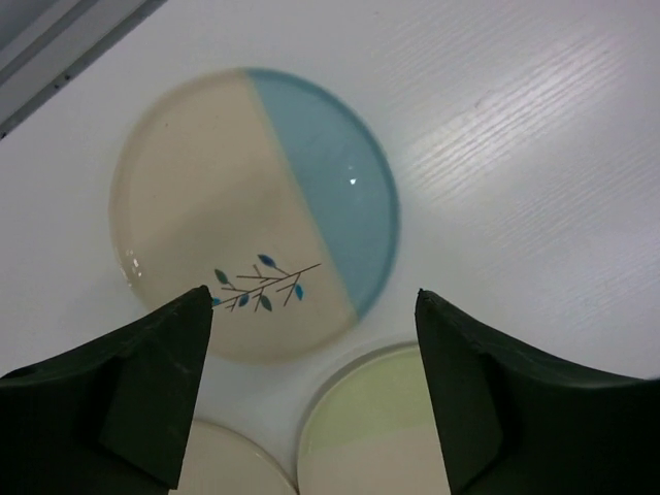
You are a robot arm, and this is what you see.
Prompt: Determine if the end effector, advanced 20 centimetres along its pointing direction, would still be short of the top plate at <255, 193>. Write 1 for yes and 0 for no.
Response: 0

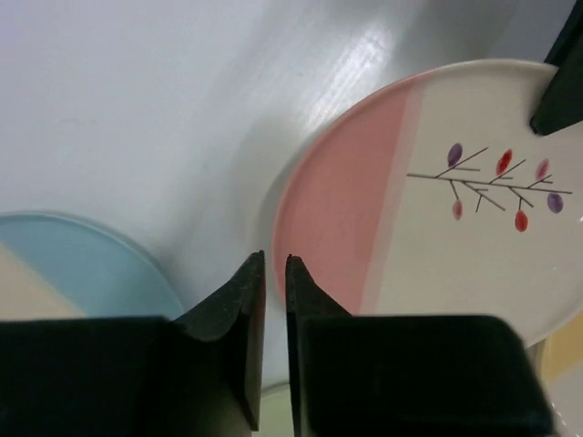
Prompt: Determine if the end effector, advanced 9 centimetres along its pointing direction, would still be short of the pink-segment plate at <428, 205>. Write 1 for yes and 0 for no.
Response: 0

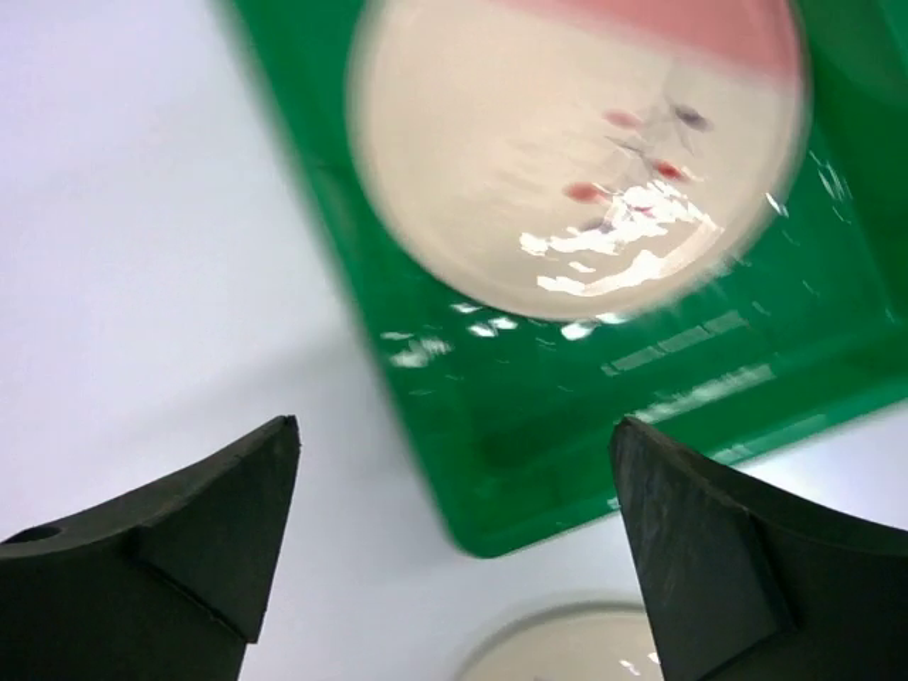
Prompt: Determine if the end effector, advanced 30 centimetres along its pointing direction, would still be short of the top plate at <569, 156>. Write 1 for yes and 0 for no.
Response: 0

